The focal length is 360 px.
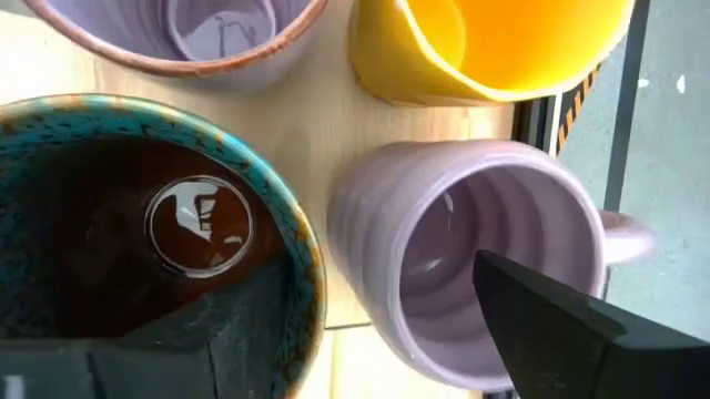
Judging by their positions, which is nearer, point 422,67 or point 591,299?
point 591,299

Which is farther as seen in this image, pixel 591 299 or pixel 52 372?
pixel 591 299

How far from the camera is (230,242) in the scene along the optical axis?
20.3 centimetres

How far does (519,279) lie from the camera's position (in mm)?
81

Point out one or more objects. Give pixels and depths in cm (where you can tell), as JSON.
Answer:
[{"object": "lilac mug", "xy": [372, 216]}, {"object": "dark mug", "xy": [145, 239], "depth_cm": 18.2}]

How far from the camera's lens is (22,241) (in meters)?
0.105

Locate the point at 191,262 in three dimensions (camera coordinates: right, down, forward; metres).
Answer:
(-0.090, 0.034, 0.199)

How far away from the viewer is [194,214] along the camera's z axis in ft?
0.639

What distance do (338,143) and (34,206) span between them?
143mm

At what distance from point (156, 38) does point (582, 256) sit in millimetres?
215

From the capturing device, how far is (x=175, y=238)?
0.634 feet

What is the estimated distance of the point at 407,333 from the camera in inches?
4.64

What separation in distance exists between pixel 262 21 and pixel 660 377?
214 millimetres

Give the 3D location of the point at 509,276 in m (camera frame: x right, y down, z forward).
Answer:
(0.036, 0.018, 0.083)

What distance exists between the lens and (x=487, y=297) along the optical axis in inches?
3.74

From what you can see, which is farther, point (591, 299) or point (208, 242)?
point (208, 242)

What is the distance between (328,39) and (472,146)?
0.124 metres

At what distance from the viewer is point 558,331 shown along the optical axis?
67 millimetres
